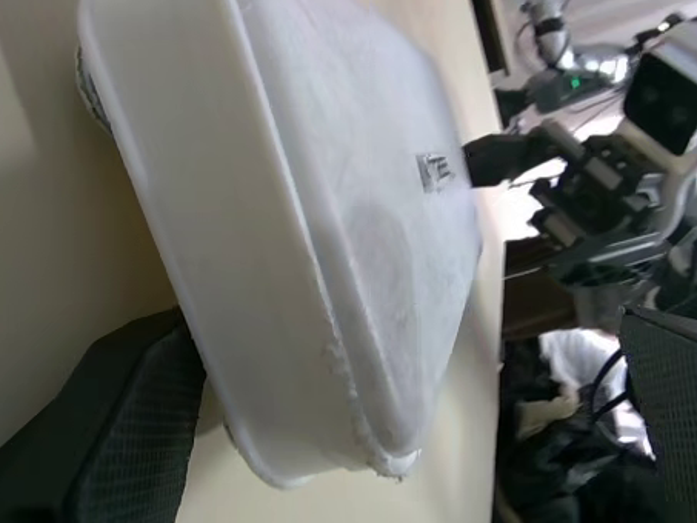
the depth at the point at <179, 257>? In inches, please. 3.1 in
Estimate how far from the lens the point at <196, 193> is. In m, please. 0.076 m
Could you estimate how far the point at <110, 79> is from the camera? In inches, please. 3.0 in
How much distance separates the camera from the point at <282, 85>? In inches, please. 3.0 in
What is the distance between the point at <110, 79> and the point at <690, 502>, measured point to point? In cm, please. 9.4 cm
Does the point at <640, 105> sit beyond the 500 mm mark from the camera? No
